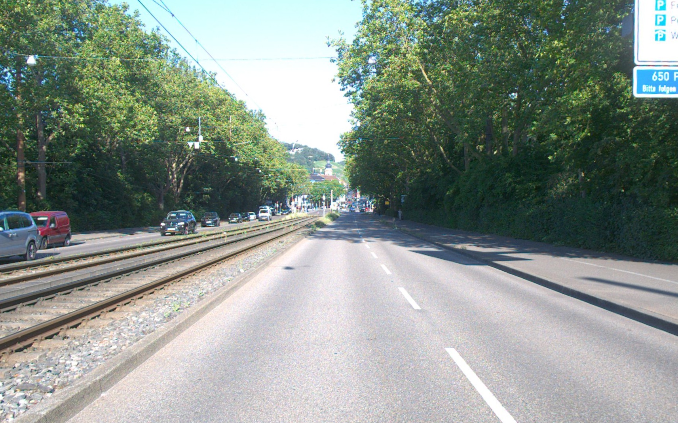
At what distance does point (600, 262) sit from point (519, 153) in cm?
1725

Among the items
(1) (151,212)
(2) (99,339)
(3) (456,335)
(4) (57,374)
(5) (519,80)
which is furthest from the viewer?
(1) (151,212)

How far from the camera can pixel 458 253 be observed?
24535mm

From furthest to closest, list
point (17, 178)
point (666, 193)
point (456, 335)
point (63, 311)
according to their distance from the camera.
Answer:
point (17, 178)
point (666, 193)
point (63, 311)
point (456, 335)

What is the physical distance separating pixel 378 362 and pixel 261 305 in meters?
4.25

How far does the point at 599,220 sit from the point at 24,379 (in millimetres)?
19663

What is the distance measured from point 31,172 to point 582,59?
38597 millimetres

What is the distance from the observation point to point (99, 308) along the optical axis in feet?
30.1

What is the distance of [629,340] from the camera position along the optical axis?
786cm

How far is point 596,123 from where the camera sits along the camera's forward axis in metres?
21.4

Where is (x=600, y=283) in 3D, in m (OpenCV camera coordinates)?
(5.23, 1.37, 12.64)

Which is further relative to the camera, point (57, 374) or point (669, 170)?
point (669, 170)

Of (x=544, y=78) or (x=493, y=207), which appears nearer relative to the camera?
(x=544, y=78)

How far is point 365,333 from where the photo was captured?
7.94 m

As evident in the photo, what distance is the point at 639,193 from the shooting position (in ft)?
61.0

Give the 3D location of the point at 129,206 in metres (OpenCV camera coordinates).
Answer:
(-19.82, -0.40, 61.14)

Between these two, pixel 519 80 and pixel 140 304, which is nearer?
pixel 140 304

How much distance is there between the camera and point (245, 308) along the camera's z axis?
32.8 ft

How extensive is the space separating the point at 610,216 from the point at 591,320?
42.5ft

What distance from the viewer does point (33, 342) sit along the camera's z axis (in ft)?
23.3

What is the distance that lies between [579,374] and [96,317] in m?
5.99

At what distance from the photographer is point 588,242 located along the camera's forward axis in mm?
22979

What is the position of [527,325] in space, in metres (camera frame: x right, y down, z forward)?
(2.62, 1.52, 8.85)
